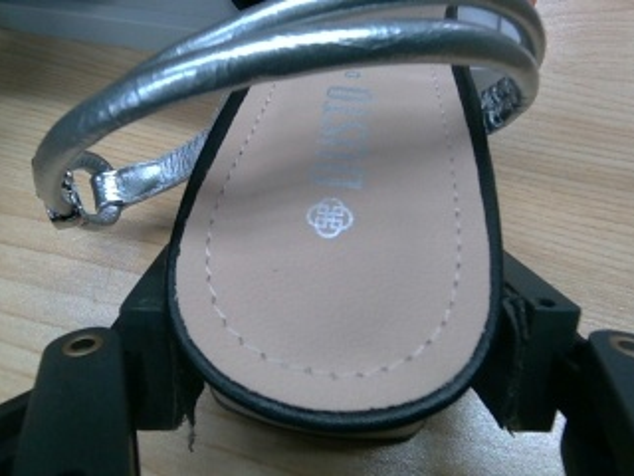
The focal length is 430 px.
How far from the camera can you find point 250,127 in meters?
0.076

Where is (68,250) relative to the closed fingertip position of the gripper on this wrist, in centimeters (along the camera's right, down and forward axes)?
(-7.7, -0.2, 1.4)

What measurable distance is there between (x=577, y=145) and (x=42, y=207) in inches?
6.92

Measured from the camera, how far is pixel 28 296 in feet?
0.390

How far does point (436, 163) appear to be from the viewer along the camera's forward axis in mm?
72

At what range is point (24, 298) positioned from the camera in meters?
0.119

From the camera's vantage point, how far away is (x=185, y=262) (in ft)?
0.208

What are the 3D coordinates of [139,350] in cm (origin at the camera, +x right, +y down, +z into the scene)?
(-2.7, 1.7, 6.3)

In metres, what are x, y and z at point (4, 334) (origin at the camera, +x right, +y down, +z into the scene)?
(-0.086, 0.027, 0.113)

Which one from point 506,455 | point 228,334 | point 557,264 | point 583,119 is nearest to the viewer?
point 228,334

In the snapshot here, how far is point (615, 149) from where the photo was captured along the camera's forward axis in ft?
0.473

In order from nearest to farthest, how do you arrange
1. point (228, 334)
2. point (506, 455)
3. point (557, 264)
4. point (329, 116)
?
point (228, 334) < point (329, 116) < point (506, 455) < point (557, 264)

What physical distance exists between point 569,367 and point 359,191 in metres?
0.040

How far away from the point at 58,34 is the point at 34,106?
0.140 feet

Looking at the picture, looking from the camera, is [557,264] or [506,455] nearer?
[506,455]

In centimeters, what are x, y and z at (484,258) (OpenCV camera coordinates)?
(2.4, 0.3, 6.3)

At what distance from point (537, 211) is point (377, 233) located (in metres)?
0.088

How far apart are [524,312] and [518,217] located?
2.91 inches

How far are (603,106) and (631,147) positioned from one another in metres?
0.019

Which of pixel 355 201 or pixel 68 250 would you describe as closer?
pixel 355 201

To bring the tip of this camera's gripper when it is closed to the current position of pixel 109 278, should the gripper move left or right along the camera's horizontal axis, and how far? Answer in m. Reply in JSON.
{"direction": "left", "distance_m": 0.062}

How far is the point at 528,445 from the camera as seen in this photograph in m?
0.100

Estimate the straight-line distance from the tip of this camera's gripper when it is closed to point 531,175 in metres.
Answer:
0.076

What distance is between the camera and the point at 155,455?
3.84 inches

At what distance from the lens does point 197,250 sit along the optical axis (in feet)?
0.211

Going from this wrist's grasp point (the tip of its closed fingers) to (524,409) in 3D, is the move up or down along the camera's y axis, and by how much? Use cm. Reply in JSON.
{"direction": "down", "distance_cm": 2.0}

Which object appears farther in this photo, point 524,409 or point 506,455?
point 506,455
